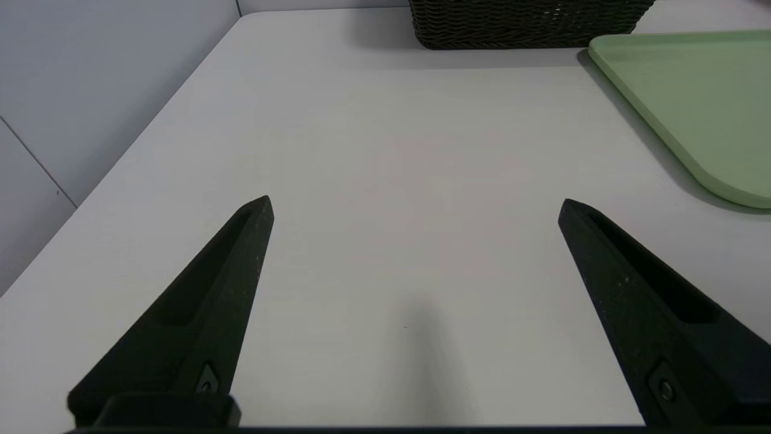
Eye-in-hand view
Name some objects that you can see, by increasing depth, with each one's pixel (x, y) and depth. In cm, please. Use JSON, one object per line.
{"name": "green tray", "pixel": [707, 96], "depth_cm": 33.6}
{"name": "black wicker basket", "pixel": [438, 24], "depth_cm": 40.9}

